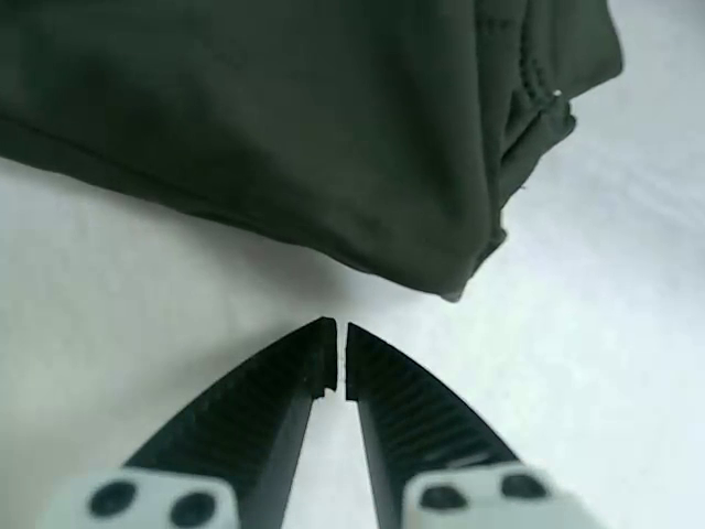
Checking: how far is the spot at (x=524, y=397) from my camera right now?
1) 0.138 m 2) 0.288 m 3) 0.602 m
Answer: 1) 0.138 m
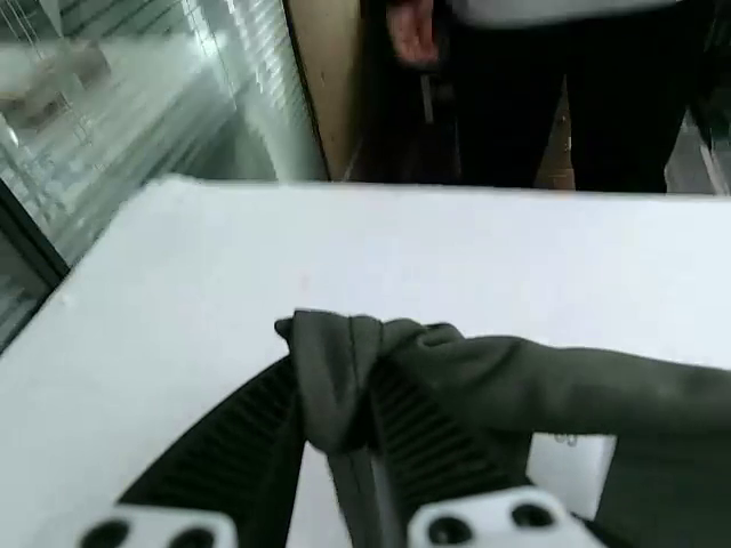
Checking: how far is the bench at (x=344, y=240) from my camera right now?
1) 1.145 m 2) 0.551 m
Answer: 2) 0.551 m
